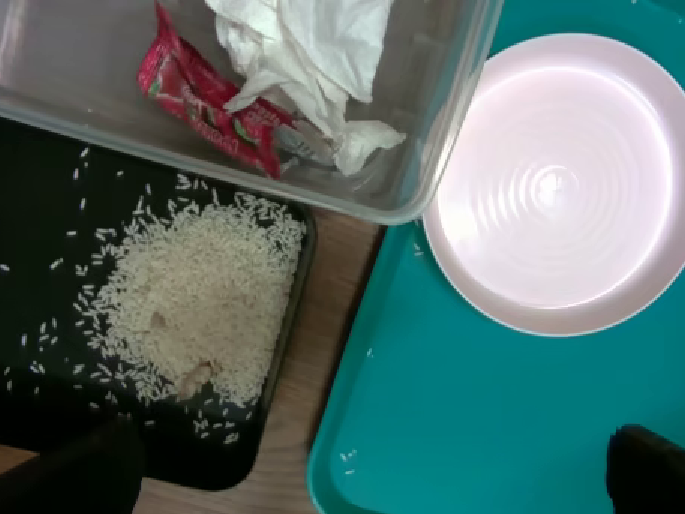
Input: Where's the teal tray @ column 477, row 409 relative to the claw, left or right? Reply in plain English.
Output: Going by the photo, right.
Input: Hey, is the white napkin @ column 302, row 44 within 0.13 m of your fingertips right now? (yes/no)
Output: No
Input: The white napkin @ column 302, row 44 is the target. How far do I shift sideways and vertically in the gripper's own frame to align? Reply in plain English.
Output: Shift 0.041 m left and 0.067 m up.
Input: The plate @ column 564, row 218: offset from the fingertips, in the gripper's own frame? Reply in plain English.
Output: The hand-frame displacement from the fingertips to the plate @ column 564, row 218 is 0.123 m right, 0.038 m down and 0.236 m forward.
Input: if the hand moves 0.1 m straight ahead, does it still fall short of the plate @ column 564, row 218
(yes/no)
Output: Yes
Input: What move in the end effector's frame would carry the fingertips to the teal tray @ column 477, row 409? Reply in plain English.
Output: Go 0.068 m right, 0.164 m down and 0.191 m forward.
